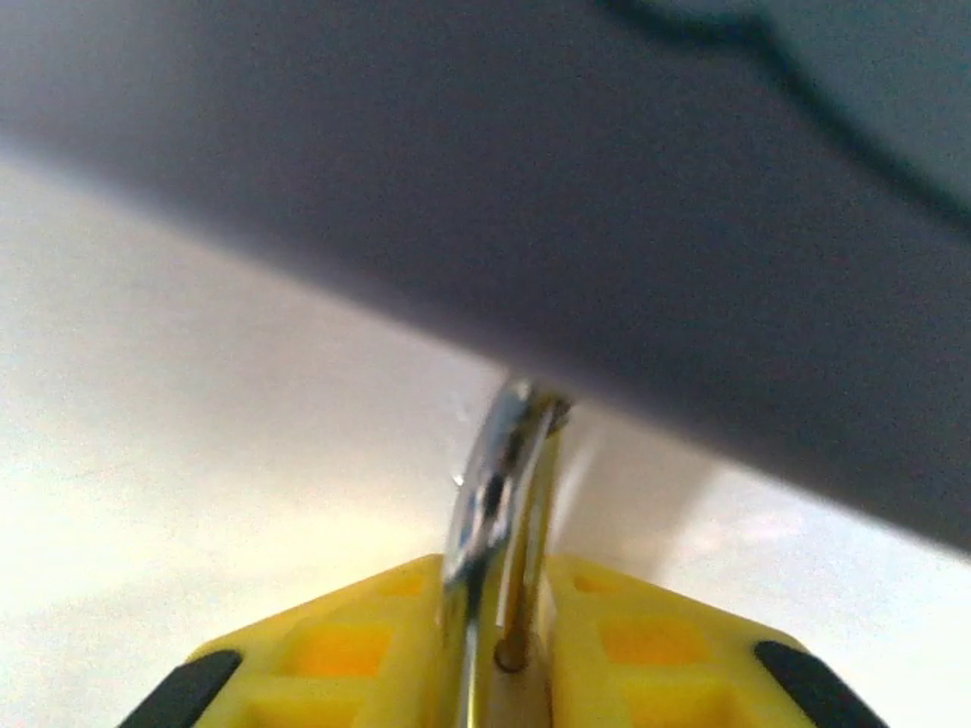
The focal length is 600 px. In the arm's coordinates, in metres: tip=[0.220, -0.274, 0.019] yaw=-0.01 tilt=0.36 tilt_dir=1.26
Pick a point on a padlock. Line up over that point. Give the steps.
Padlock: at (507, 455)
Going straight down, the gripper lands at: (496, 585)
Gap right in the picture ≈ 0.003 m
Gap up in the picture ≈ 0.020 m
Picture right, in the arm's axes = (cos(yaw), sin(yaw)) = (cos(-0.01), sin(-0.01)) = (1.000, -0.010)
Picture up, in the arm's axes = (-sin(yaw), cos(yaw)) = (0.010, 1.000)
Move = gap right × picture right + gap up × picture up = 0.003 × (1.000, -0.010) + 0.020 × (0.010, 1.000) = (0.003, 0.020) m
Goal = tip + move = (0.220, -0.274) + (0.003, 0.020) = (0.223, -0.254) m
Length of the move = √(0.003² + 0.020²) = 0.02022 m
Lined up before the move (within 0.02 m)? 0.02022 ≥ 0.02, so no
